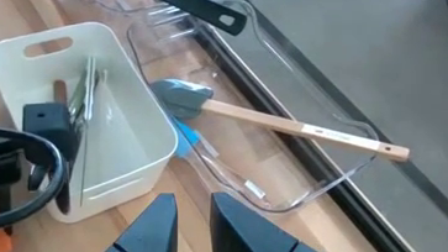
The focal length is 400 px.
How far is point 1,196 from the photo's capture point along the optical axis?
32.0 cm

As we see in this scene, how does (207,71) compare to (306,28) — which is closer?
(207,71)

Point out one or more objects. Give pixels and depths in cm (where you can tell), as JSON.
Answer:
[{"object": "white dish", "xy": [92, 125]}, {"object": "wooden-handled spatula", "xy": [288, 125], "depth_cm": 43.4}]

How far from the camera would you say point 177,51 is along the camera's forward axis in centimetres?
57.0

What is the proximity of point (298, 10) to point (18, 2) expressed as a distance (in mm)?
1866

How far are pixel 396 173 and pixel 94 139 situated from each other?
1547 mm

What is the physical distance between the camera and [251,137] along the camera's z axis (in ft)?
1.688

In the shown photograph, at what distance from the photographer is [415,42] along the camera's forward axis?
2324mm

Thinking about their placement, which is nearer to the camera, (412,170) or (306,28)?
(412,170)

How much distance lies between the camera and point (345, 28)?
7.351 feet

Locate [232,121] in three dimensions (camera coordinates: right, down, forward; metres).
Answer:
(0.009, -0.005, 0.522)

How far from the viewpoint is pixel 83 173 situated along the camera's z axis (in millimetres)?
415

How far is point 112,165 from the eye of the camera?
1.423ft

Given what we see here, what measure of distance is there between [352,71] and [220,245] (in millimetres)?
2067

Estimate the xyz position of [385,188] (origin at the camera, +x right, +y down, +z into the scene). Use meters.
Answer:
(0.621, 0.246, 1.666)

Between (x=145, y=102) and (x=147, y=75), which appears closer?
(x=145, y=102)

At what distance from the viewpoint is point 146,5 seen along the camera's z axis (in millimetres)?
609

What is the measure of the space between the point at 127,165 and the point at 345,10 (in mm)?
2141
